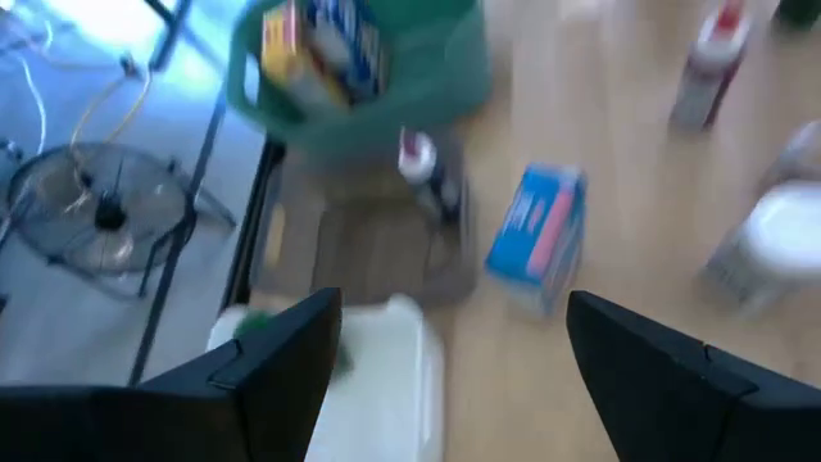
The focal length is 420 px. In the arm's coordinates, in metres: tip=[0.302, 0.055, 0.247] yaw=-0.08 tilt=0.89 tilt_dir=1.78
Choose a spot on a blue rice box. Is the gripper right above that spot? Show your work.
Blue rice box: at (534, 256)
Where the gripper would land: (538, 406)
Gap right in the image: about 0.018 m
Gap up in the image: about 0.068 m
Image right, in the arm's axes = (cos(yaw), sin(yaw)) = (cos(-0.08), sin(-0.08)) = (0.997, -0.080)
Image up, in the arm's axes = (-sin(yaw), cos(yaw)) = (0.080, 0.997)
Move = gap right * image right + gap up * image up = 0.018 * (0.997, -0.080) + 0.068 * (0.080, 0.997) = (0.023, 0.066) m
Target = tip + move = (0.302, 0.055) + (0.023, 0.066) = (0.325, 0.121) m
Distance to move = sqrt(0.023^2 + 0.066^2) = 0.070 m
Lined up (within 0.02 m)? 0.070 >= 0.02, so no
